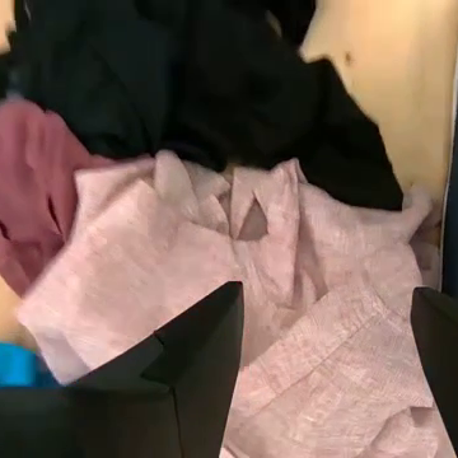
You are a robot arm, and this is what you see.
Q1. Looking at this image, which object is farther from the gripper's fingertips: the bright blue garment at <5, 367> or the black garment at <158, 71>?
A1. the bright blue garment

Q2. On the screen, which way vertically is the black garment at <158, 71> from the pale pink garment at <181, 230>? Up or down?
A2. up

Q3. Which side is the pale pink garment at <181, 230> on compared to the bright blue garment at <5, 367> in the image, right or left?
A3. right

